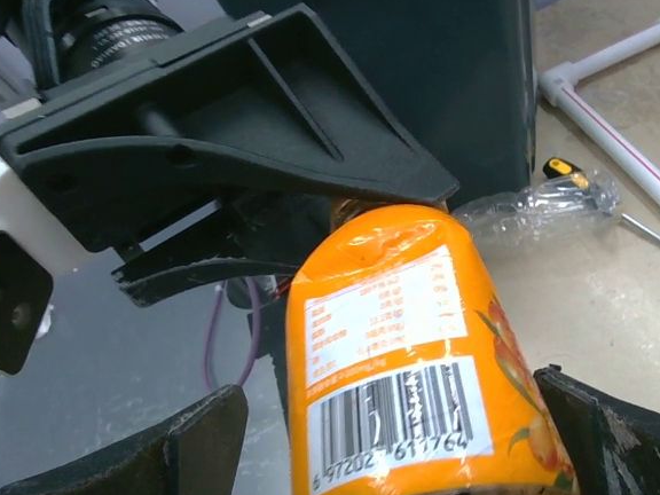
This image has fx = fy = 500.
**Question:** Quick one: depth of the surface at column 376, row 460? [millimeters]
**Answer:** About 88 millimeters from the camera.

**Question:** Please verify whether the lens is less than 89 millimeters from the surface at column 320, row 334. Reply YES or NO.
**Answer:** NO

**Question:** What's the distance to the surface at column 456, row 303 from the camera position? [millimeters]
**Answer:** Depth: 104 millimeters.

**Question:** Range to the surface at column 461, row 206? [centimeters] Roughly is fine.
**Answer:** 55 centimeters.

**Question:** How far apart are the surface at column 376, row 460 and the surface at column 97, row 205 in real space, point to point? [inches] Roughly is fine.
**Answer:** It's about 5 inches.

